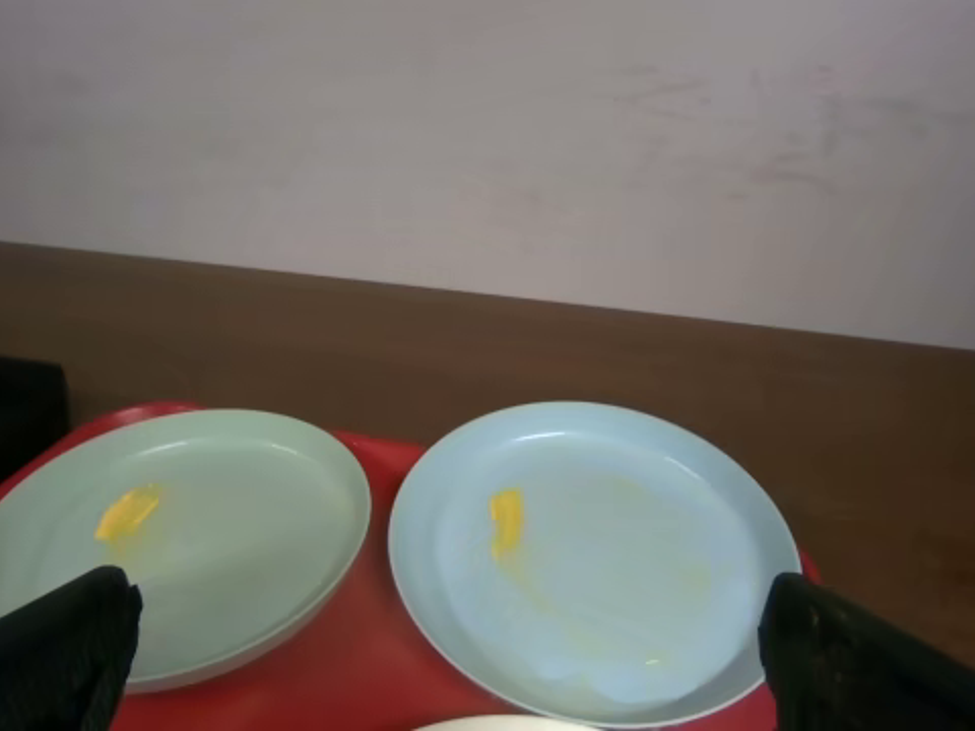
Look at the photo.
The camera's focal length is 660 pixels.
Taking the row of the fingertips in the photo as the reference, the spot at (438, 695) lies below it.
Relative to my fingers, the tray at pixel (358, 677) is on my left.
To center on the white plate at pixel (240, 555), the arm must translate left.
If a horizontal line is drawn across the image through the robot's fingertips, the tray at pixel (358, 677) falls below it.
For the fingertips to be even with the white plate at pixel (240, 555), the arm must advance 18.6 centimeters.
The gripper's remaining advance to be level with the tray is 12.1 centimeters.
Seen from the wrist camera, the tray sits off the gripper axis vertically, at 15.9 centimeters down.
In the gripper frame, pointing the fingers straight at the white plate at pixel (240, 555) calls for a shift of 10.3 centimeters left and 15.3 centimeters down.
